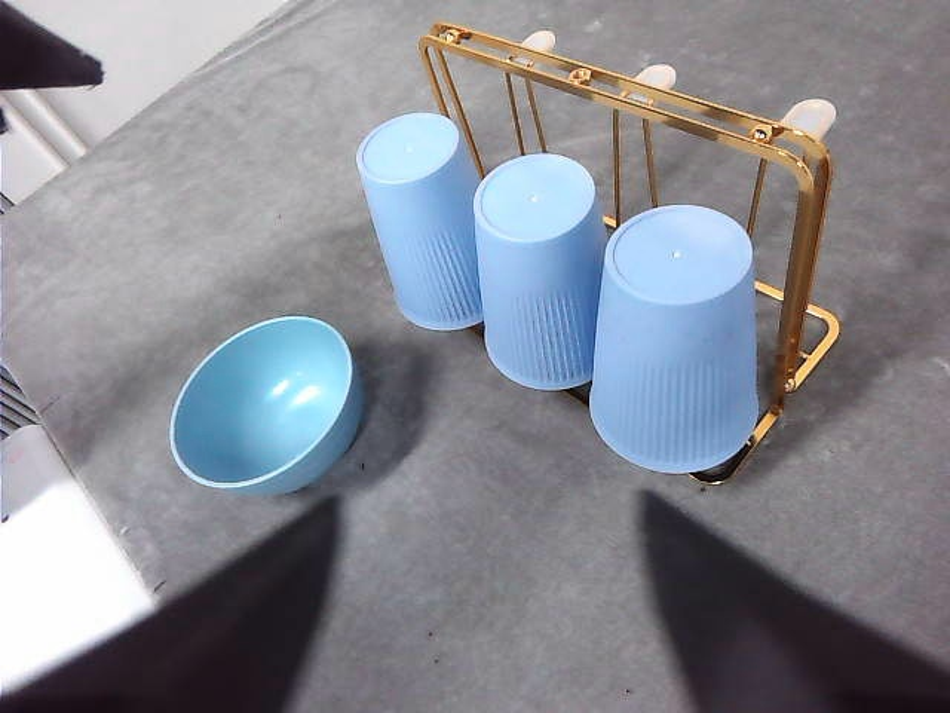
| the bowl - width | 118 mm |
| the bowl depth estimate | 453 mm |
